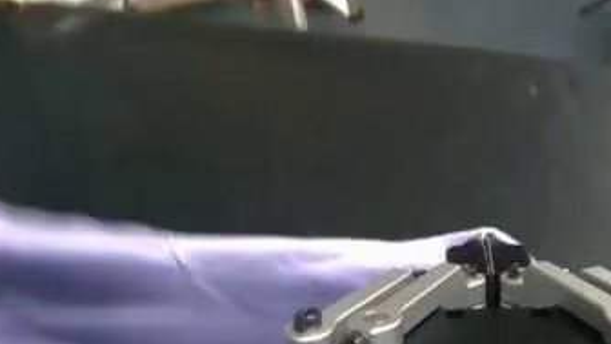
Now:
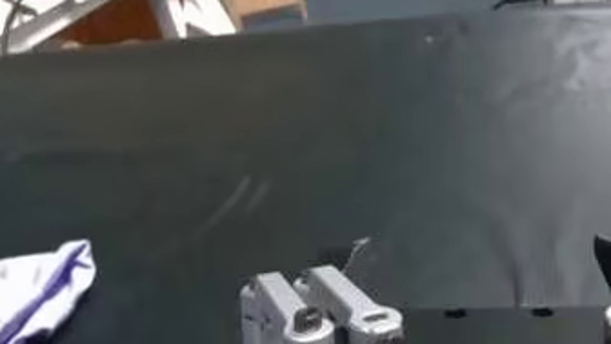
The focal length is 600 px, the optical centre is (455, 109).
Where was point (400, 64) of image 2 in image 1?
[500, 116]
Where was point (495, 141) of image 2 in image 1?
[587, 250]
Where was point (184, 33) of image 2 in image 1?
out of view
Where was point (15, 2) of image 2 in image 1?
out of view
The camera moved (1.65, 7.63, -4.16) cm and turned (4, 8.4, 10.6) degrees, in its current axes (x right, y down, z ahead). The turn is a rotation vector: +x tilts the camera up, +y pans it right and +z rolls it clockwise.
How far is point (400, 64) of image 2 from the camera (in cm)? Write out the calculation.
Match in image 1: (500, 116)
Lens distortion: small
With the camera's turn undone = (500, 116) rotated by (-4, -8.4, -10.6) degrees = (417, 158)
Shift in y = 158 − 64 = 94 px
Pixels from centre = 158 − 109 = 49 px
Depth = (focal length × move down − pixels from centre × move ahead) ÷ shift = (600 × 7.63 − 49 × (-4.16)) ÷ 94 = (4578 − (-203.84)) ÷ 94 = 4781.84 ÷ 94 = 50.9 cm
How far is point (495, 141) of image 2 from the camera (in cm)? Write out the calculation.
Match in image 1: (587, 250)
Lens distortion: small
With the camera's turn undone = (587, 250) rotated by (-4, -8.4, -10.6) degrees = (526, 272)
Shift in y = 272 − 141 = 131 px
Pixels from centre = 272 − 109 = 163 px
Depth = (focal length × move down − pixels from centre × move ahead) ÷ shift = (600 × 7.63 − 163 × (-4.16)) ÷ 131 = (4578 − (-678.08)) ÷ 131 = 5256.08 ÷ 131 = 40.1 cm
